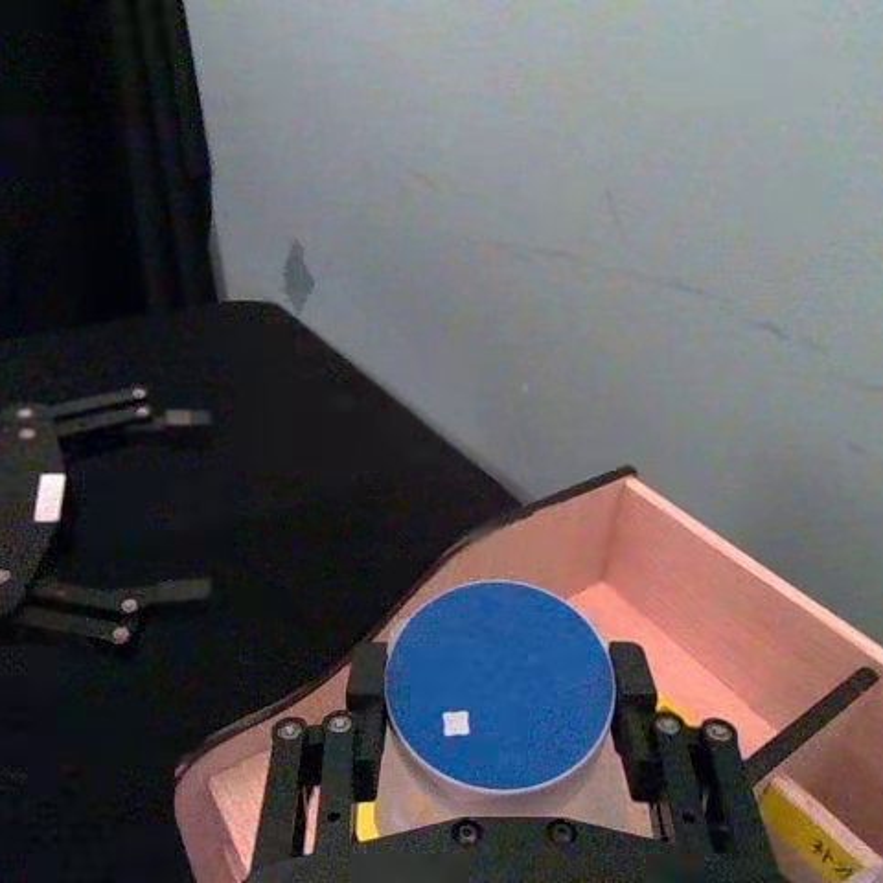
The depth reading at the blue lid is 14.6 cm.
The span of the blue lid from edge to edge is 4.5 cm.
